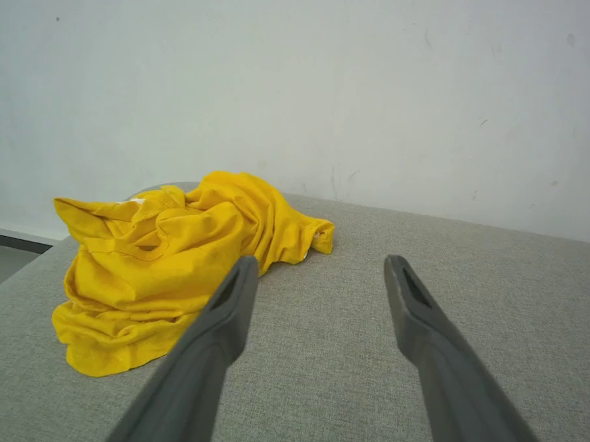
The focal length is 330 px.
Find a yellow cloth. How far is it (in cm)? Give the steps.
Location: (164, 242)
Edge pixels: (65, 289), (331, 245)
Span in the image = √((331 − 65)² + (289 − 245)²) = 270 px
Actual span ≈ 22.8 cm
Depth = focal length × actual span / span in the image = 330 × 22.8 / 270 = 27.9 cm
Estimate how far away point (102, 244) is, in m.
0.252
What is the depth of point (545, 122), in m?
0.516
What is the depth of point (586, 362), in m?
0.253
